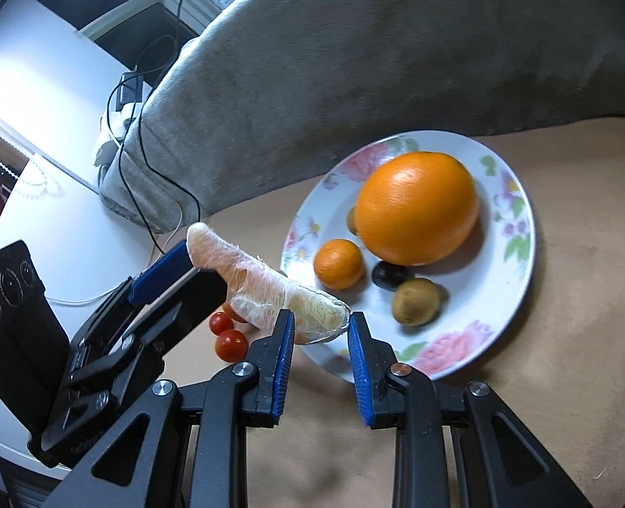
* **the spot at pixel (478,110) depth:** 15.6 centimeters.
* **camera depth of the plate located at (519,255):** 10.5 centimeters.
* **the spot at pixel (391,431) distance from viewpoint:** 13.1 centimeters.
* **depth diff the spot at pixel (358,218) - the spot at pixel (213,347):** -11.7 centimeters.
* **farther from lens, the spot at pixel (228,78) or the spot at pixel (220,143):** The spot at pixel (220,143).
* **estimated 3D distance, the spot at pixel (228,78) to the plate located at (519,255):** 23.8 centimeters.
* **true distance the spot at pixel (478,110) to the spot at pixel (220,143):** 24.8 centimeters.
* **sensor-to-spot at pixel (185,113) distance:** 21.6 centimeters.
